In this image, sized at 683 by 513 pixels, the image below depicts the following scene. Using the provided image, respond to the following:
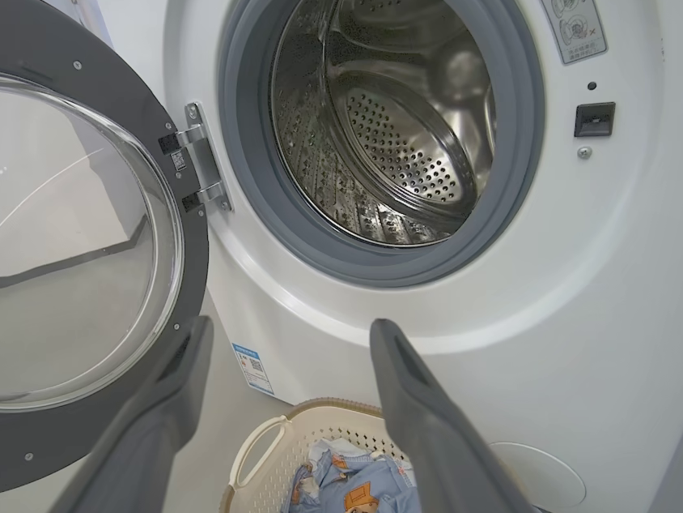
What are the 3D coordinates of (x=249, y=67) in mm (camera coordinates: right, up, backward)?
(-99, 203, -423)

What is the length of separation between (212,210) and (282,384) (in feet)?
1.040

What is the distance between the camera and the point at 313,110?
0.692 m

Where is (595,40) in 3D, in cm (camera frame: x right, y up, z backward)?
(15.5, 13.3, -26.8)

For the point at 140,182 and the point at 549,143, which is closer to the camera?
the point at 549,143

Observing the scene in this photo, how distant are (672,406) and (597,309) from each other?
3.91 inches

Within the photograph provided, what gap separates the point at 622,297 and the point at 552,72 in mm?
168

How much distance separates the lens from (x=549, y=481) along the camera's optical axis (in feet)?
1.480

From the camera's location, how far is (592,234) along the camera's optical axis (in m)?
0.323

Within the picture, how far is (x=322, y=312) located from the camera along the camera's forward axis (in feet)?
1.739

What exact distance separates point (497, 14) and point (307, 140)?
1.413 ft

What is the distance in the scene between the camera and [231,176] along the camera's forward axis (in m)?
0.491

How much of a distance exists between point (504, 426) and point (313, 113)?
0.540m

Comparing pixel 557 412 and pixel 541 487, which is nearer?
pixel 557 412

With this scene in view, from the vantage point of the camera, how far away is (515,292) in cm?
38.1

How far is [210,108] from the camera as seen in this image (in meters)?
0.451

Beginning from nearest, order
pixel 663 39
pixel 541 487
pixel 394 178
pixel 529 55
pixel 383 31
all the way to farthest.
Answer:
1. pixel 663 39
2. pixel 529 55
3. pixel 541 487
4. pixel 383 31
5. pixel 394 178

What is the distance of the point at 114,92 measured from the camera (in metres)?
0.374

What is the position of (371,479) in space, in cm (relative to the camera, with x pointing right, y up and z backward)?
(3.4, -26.5, -47.5)

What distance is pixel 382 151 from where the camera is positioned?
725mm

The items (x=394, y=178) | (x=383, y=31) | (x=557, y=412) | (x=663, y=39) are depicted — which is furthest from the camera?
(x=394, y=178)

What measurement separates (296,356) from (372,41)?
49.8 centimetres
